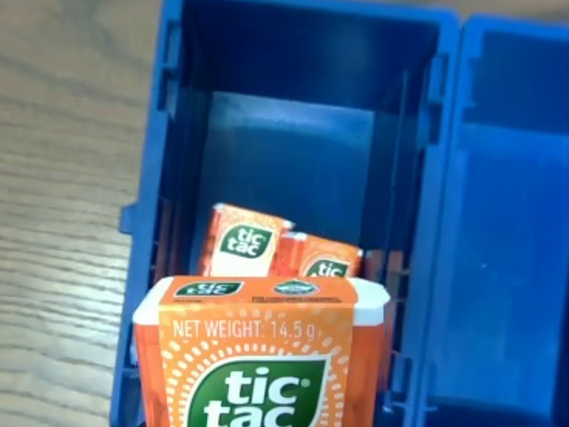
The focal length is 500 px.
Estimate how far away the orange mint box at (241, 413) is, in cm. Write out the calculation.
True size ≈ 3.5 cm
Edge pixels: (146, 413), (371, 413)
Size in pixels = 371 - 146 = 225 px
Depth = focal length * true size / size in pixels = 500 * 3.5 / 225 = 7.8 cm
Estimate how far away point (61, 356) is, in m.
0.248
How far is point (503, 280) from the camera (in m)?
0.242
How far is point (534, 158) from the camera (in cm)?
24.2
